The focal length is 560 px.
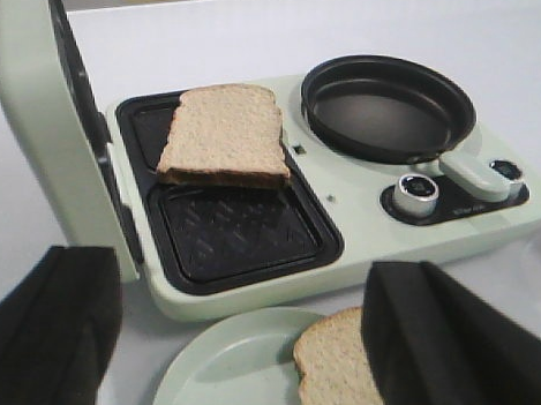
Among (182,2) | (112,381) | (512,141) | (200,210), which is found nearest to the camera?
(112,381)

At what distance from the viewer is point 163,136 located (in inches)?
19.95

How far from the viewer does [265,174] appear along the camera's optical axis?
1.481 ft

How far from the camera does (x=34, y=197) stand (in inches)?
20.30

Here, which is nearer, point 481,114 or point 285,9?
point 481,114

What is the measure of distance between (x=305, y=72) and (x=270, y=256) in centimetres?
36.2

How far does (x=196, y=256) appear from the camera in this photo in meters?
0.414

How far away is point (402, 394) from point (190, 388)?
0.327 meters

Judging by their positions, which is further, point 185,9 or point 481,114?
point 185,9

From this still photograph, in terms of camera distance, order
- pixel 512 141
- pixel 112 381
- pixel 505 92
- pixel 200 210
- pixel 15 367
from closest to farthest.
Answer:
pixel 15 367
pixel 112 381
pixel 200 210
pixel 512 141
pixel 505 92

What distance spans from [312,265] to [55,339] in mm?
335

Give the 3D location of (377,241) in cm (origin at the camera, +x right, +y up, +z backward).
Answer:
(8.1, -2.9, -43.5)

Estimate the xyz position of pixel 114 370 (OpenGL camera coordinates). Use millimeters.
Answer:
(-109, -117, -402)

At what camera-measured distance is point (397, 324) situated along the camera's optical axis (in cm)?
9.5

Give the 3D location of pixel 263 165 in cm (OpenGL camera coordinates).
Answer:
(-0.6, 3.0, -45.5)

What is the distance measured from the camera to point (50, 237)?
48.4 cm

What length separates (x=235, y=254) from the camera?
1.372 ft

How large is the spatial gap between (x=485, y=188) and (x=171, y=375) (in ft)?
0.857

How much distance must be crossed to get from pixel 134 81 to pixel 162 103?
0.147 metres

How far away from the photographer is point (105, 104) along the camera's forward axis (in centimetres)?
62.6

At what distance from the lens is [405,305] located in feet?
0.322

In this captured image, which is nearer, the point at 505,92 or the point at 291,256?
the point at 291,256
